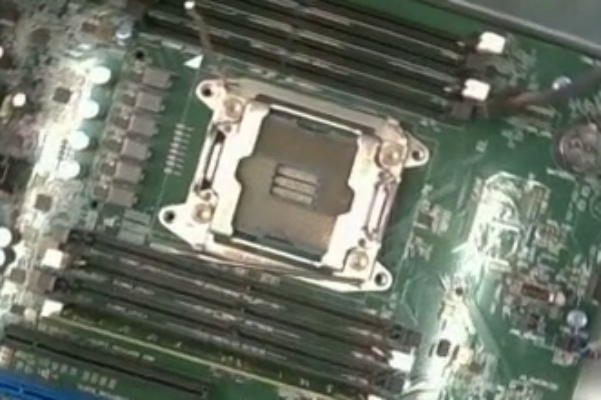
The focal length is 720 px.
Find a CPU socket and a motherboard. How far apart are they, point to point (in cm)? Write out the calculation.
CPU socket: at (298, 171), depth ~ 30.8 cm
Motherboard: at (238, 217), depth ~ 30.7 cm
Gap in the image plane ~ 3.2 cm
Depth gap = 30.8 - 30.7 = 0.1 cm
Distance = sqrt(gap in the image plane**2 + depth gap**2) = sqrt(3.2**2 + 0.1**2) = 3.2 cm
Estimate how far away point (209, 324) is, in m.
0.305
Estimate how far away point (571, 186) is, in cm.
31.1
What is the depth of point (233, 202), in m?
0.303
